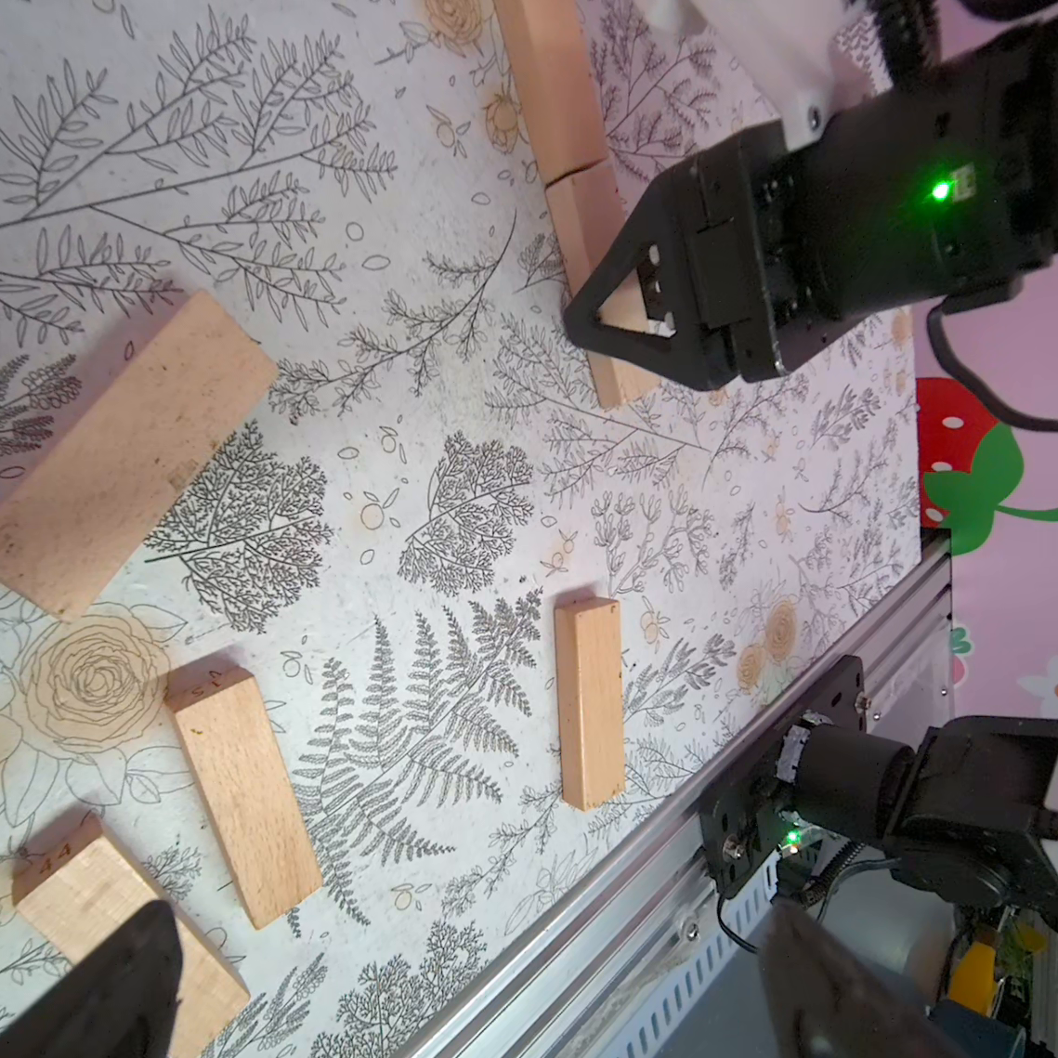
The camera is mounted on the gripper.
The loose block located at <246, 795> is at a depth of 19.2cm.
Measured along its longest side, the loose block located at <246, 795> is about 8.2cm.
